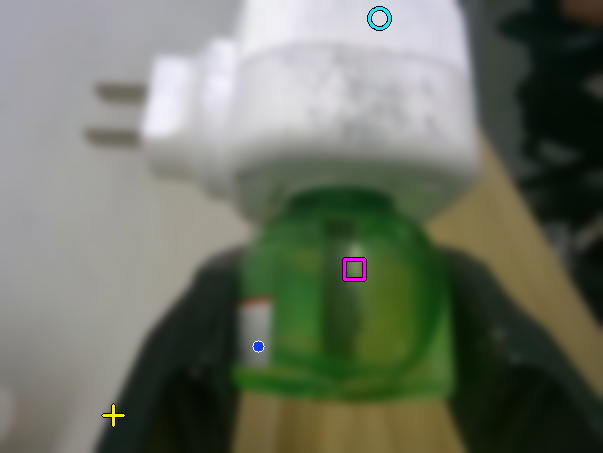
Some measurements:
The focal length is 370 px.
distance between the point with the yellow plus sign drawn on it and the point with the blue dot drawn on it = 2.4cm
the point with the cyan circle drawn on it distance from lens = 6.4cm
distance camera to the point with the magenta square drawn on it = 6.2cm
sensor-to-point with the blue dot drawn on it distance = 6.6cm
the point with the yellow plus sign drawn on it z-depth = 5.5cm
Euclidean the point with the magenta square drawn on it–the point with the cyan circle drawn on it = 4.4cm
